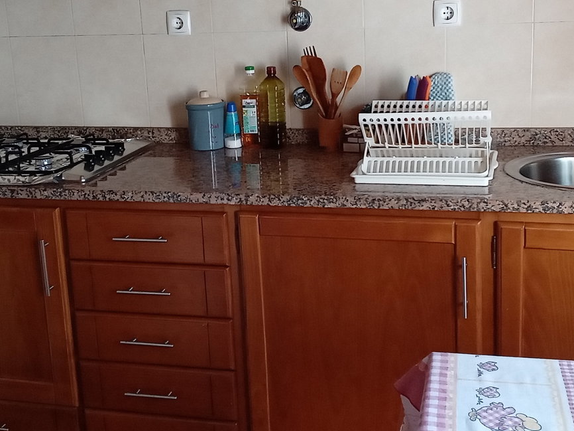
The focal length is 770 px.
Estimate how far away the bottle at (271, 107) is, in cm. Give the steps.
Edge pixels: (270, 65), (277, 148)
Real size ≈ 26.4 cm
Size in the image = √((277 − 270)² + (148 − 65)²) = 83 px
Distance = focal length × real size ÷ size in the image = 770 × 26.4 ÷ 83 = 244.9 cm
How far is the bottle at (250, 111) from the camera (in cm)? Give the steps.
Edge pixels: (248, 65), (249, 146)
Real size ≈ 26.0 cm
Size in the image = √((249 − 248)² + (146 − 65)²) = 81 px
Distance = focal length × real size ÷ size in the image = 770 × 26.0 ÷ 81 = 247.2 cm
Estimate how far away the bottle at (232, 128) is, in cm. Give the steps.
Edge pixels: (233, 101), (232, 149)
Real size ≈ 15.4 cm
Size in the image = √((233 − 232)² + (149 − 101)²) = 48 px
Distance = focal length × real size ÷ size in the image = 770 × 15.4 ÷ 48 = 247.0 cm
